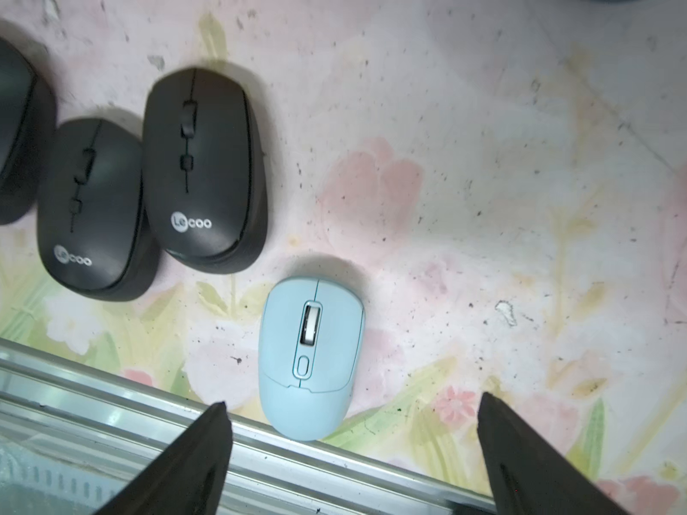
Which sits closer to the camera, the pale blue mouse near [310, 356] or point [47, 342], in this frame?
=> The pale blue mouse near [310, 356] is in front.
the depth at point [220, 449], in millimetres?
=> 91 millimetres or so.
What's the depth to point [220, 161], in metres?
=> Around 0.141 metres.
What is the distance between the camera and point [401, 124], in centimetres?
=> 15.1 centimetres, roughly.
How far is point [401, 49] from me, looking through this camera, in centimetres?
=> Roughly 14.1 centimetres from the viewpoint.
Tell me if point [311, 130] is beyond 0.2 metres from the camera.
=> No
